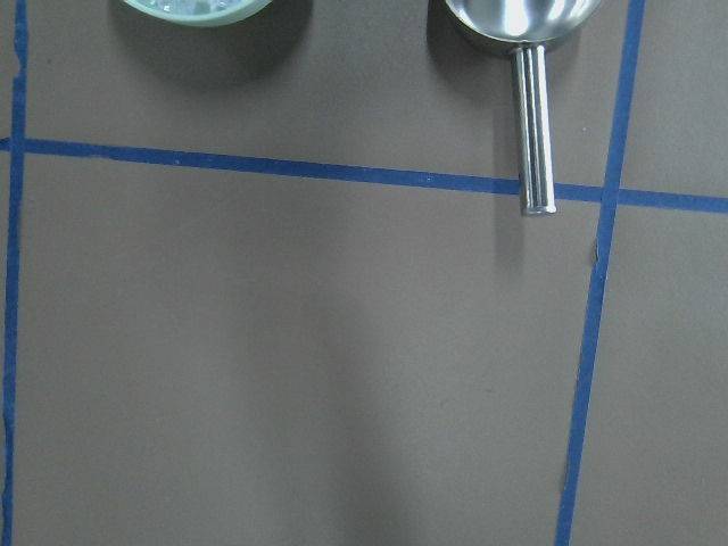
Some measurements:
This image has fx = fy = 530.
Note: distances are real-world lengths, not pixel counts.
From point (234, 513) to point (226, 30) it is 33.7 centimeters.
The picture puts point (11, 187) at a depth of 36.5 centimeters.
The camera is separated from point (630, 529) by 36.8 centimeters.
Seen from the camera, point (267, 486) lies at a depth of 37.8 centimeters.
